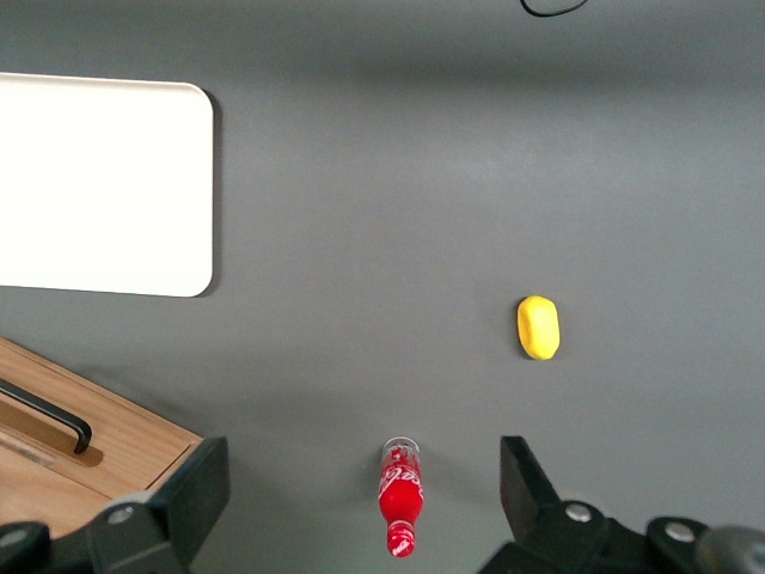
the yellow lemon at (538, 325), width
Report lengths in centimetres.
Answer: Around 5.2 cm, I'd say.
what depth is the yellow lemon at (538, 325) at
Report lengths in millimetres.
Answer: I'd estimate 562 mm.
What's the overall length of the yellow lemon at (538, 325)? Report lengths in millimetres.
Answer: Probably 82 mm.
